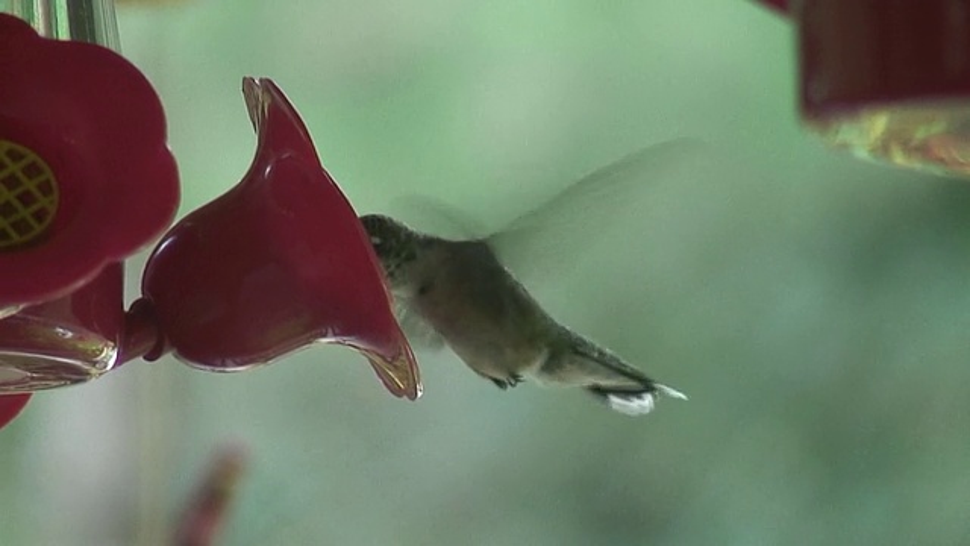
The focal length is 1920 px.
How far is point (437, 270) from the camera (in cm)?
40.7
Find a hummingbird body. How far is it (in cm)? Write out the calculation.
Position in the image: (497, 319)
Edge pixels: (361, 219), (649, 410)
Size in pixels = sqrt((649 - 361)^2 + (410 - 219)^2) = 346 px
Real size: about 7.6 cm
Distance from the camera = focal length * real size / size in pixels = 1920 * 7.6 / 346 = 42.2 cm
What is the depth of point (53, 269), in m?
0.264
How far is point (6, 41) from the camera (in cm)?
27.5
